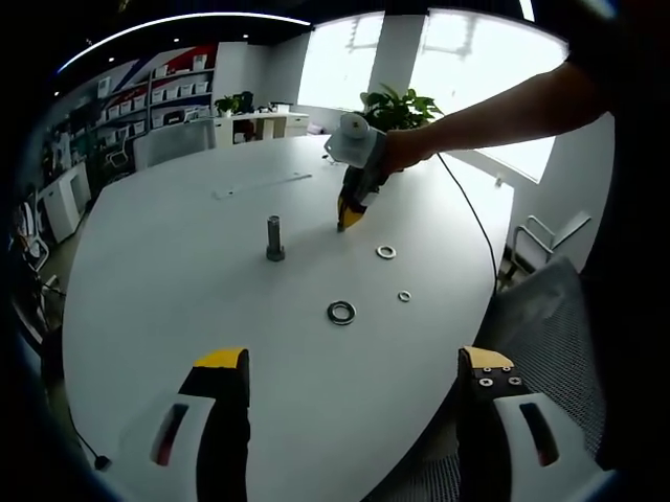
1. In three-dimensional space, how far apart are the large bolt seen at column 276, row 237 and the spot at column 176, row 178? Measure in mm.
roughly 572 mm
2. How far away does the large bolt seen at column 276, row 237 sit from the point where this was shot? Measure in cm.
Estimated at 31.1 cm.
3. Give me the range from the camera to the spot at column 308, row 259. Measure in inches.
13.6 in, roughly.
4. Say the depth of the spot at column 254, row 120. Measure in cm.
Somewhere near 310.0 cm.
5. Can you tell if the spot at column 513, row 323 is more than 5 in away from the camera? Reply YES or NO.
YES
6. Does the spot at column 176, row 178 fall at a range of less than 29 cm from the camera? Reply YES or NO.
NO
